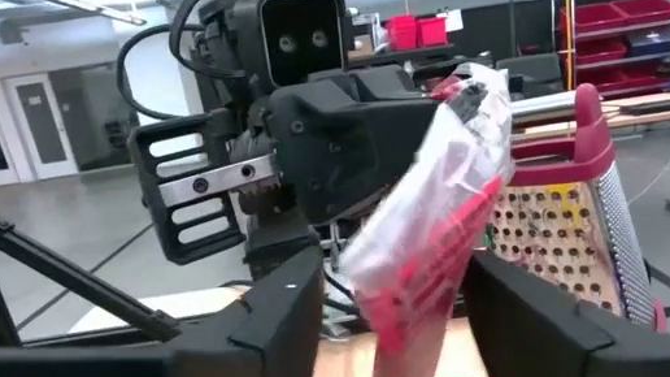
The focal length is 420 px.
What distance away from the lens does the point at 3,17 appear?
15.678 ft

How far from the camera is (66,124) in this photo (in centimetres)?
511.0

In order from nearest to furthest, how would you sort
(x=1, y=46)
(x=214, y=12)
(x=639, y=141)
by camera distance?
(x=214, y=12), (x=639, y=141), (x=1, y=46)

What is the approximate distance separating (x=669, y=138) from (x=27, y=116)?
6.91 meters

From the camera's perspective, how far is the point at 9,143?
5.06 metres

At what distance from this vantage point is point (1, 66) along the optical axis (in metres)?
4.88

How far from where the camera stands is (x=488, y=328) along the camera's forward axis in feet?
0.29

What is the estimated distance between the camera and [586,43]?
4.08m

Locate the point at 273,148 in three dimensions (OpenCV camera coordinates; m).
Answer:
(-0.026, -0.017, 0.179)

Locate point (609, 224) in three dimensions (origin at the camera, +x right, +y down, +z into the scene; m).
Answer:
(0.227, 0.029, 0.336)

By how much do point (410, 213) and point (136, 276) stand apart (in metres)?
3.02

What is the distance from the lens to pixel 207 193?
0.17 m

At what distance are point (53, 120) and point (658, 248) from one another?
234.45 inches

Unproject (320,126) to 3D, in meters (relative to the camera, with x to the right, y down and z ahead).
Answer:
(-0.006, -0.025, 0.169)

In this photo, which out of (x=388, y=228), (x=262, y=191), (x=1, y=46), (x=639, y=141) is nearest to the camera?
(x=388, y=228)

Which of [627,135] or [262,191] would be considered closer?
[262,191]

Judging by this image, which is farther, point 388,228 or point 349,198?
point 349,198

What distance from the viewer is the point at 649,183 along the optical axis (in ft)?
9.55

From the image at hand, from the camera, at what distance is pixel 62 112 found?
5.08 m

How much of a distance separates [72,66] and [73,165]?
1.17 m

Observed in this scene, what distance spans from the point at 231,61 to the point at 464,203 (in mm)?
211

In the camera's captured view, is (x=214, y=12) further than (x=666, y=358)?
Yes

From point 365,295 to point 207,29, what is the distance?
9.32 inches
